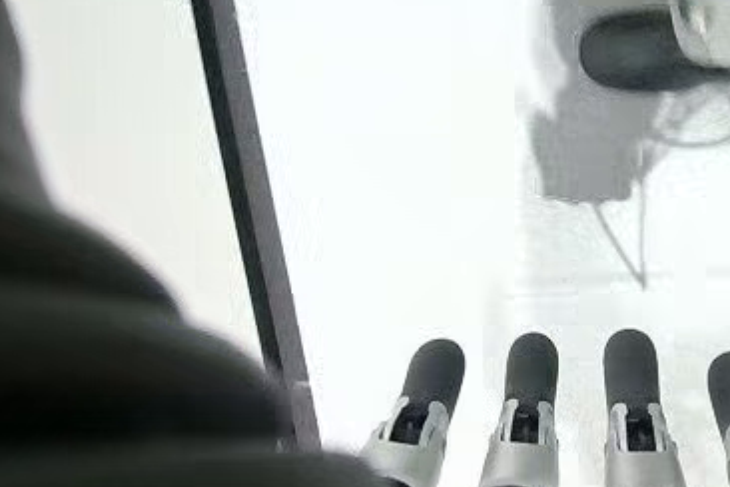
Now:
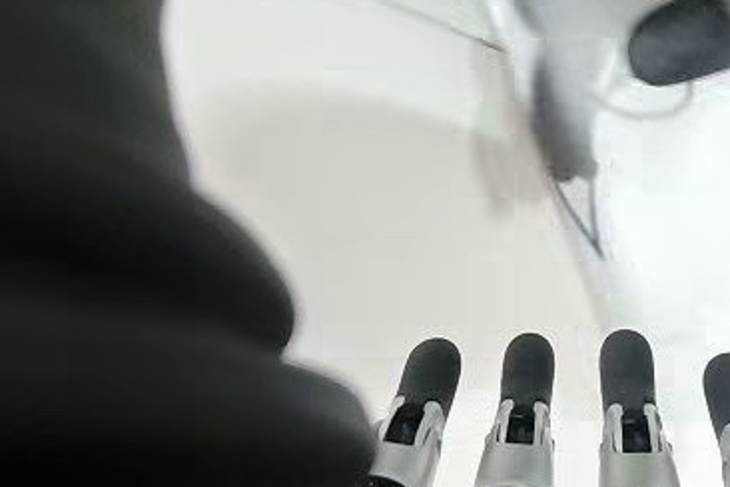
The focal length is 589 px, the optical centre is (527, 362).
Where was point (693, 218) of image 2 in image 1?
[394, 189]
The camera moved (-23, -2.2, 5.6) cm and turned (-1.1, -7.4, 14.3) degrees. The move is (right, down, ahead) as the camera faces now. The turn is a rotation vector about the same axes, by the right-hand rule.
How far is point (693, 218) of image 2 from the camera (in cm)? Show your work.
In image 1: (394, 189)
Lens distortion: small
With the camera's turn undone = (394, 189) rotated by (1.1, 7.4, -14.3) degrees = (432, 209)
Parallax in x = 432 - 693 = -261 px
Pixels from centre = 432 - 527 = -95 px
Depth = (focal length * move right - pixels from centre * move ahead) / parallax = (589 * (-23) - (-95) * 5.6) / (-261) = (-13547 - (-532)) / (-261) = -13015 / (-261) = 49.9 cm
